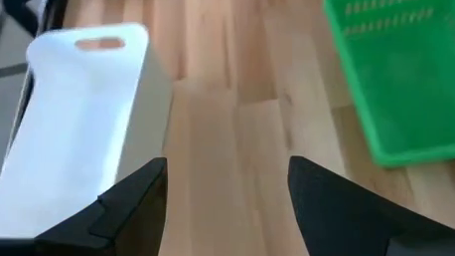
[request] My fingers need to get to the green basket at (424, 20). Left or right, up or down, forward or back, by how much each?
[A] 19 centimetres left, 4 centimetres down and 21 centimetres forward [B] 19 centimetres right, 4 centimetres down and 21 centimetres forward [C] 19 centimetres left, 4 centimetres up and 21 centimetres forward [D] 19 centimetres right, 4 centimetres up and 21 centimetres forward
[reply] [D]
